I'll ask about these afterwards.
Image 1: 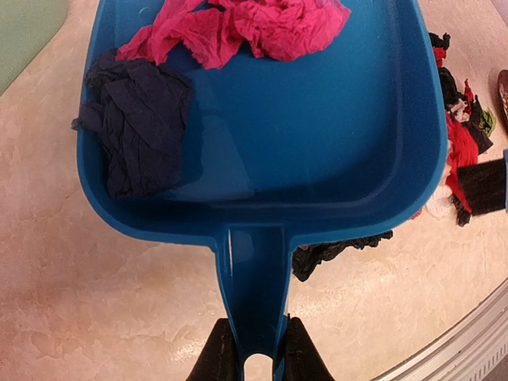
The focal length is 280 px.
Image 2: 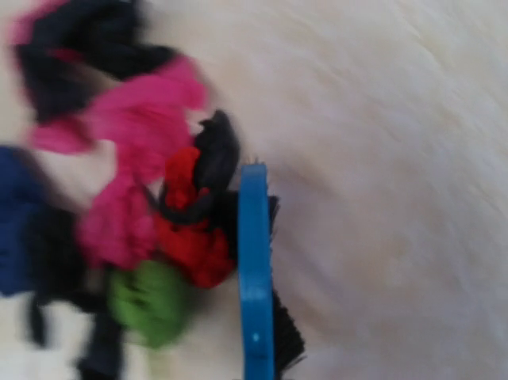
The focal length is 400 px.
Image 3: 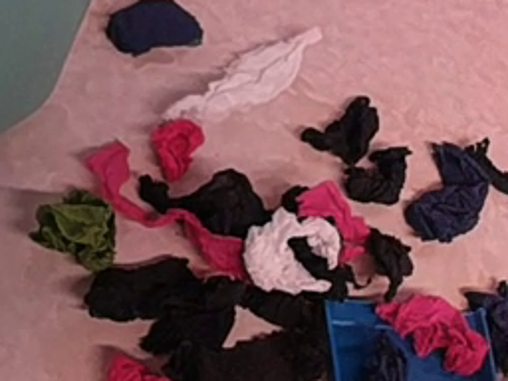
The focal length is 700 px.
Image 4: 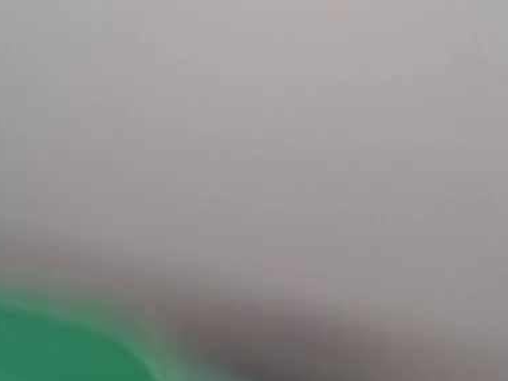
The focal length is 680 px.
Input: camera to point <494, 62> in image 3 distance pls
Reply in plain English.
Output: That's 0.611 m.
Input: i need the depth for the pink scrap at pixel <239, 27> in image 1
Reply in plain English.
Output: Estimated at 0.077 m.
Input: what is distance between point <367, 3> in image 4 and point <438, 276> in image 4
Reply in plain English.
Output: I get 0.247 m.
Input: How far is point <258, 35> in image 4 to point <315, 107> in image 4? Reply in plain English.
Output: Roughly 0.074 m in a straight line.
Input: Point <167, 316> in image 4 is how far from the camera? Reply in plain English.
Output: Point <167, 316> in image 4 sits about 0.673 m away.
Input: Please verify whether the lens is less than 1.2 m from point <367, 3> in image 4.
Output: yes
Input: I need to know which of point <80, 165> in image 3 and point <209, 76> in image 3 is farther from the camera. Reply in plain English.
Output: Point <209, 76> in image 3 is further away.
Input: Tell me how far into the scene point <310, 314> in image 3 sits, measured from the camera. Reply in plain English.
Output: Estimated at 0.396 m.
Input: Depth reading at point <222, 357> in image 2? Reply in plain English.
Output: About 0.180 m.
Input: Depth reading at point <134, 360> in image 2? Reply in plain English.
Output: Maybe 0.168 m.
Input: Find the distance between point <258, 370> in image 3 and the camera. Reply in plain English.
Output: It's about 0.369 m away.
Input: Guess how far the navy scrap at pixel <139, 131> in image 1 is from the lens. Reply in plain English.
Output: 0.074 m.
